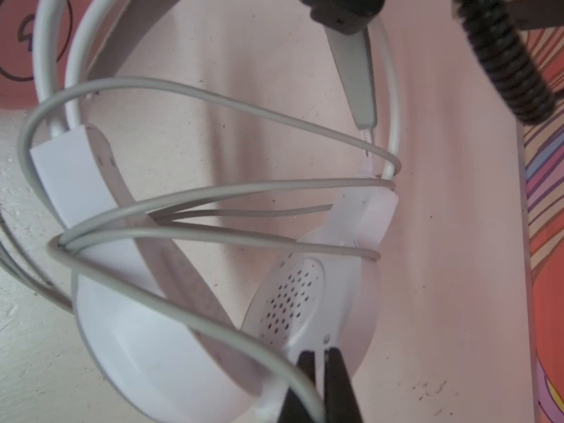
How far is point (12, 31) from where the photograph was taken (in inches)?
6.41

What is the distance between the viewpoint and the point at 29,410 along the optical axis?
0.247m

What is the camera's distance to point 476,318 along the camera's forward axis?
360 mm

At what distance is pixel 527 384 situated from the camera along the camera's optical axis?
0.396 m

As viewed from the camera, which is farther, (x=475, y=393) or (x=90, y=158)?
(x=475, y=393)

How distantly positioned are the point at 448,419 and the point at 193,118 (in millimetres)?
411

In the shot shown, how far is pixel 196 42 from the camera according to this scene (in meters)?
0.247

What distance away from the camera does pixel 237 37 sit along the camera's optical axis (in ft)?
0.834

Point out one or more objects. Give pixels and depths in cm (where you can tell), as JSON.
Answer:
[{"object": "earcup", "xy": [302, 297]}, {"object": "white headset", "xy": [135, 345], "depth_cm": 11.2}, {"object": "pale grey cord", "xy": [229, 100]}]

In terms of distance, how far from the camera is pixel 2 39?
0.528ft

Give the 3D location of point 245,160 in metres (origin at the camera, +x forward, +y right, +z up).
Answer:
(0.267, -0.029, 0.041)

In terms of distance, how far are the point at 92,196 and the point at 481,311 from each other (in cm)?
40.9

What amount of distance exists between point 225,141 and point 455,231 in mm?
267

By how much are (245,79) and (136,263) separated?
0.617ft

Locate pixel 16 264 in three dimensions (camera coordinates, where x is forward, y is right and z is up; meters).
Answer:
(0.235, -0.173, -0.032)

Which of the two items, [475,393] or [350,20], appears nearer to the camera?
[350,20]

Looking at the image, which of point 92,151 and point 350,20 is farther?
point 92,151

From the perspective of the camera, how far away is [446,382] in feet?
1.161
